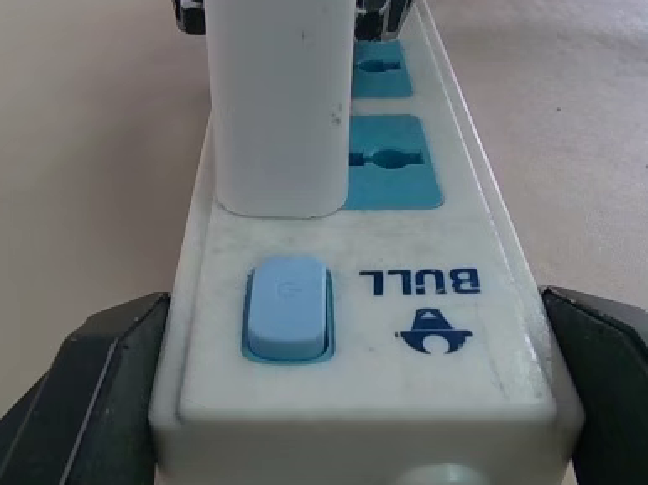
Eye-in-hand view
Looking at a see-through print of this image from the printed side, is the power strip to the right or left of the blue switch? right
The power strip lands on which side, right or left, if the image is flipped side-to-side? left
